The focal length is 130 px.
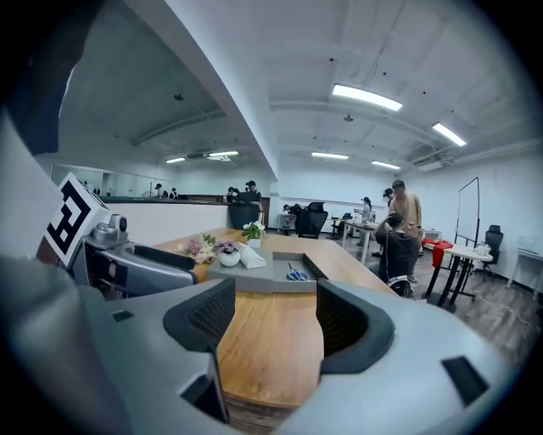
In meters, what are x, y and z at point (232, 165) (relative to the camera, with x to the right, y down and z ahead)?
(-1.767, -2.239, 5.145)

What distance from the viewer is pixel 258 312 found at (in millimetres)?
243

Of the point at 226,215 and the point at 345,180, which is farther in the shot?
the point at 345,180

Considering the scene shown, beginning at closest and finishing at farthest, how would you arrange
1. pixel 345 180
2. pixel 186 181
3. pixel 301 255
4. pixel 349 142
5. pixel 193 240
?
pixel 193 240 → pixel 301 255 → pixel 349 142 → pixel 345 180 → pixel 186 181

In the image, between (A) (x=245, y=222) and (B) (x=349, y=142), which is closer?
(A) (x=245, y=222)

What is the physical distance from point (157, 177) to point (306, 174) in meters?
7.140

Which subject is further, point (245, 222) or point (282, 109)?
point (282, 109)

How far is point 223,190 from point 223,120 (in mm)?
2887

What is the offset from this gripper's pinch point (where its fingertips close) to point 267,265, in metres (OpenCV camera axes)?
(-0.010, 0.094, 0.273)

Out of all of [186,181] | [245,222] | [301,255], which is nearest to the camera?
[301,255]

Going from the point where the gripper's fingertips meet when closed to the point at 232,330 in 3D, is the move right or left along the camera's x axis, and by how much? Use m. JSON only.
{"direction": "left", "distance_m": 0.069}

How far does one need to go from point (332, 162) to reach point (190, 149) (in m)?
6.094

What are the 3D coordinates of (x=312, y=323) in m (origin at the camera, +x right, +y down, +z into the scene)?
(0.082, 0.220, 0.217)

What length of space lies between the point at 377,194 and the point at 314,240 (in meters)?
5.600

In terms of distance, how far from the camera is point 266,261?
0.411m

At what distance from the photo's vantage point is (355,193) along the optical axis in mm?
4760

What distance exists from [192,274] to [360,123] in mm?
4378

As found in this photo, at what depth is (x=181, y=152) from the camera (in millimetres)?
4735

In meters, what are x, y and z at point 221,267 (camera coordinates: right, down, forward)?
(-0.144, 0.139, 0.333)

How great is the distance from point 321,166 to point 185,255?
559.7 centimetres

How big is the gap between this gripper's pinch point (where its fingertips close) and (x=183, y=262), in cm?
15.3

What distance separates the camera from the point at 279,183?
17.307ft

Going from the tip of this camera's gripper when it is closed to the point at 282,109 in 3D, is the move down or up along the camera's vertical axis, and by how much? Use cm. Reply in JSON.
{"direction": "up", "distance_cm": 264.1}

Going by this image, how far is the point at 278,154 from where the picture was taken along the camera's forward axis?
4.753 metres

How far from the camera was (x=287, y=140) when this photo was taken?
4.154 metres

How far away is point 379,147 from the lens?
3.431 m

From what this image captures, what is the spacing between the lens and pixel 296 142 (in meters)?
4.196
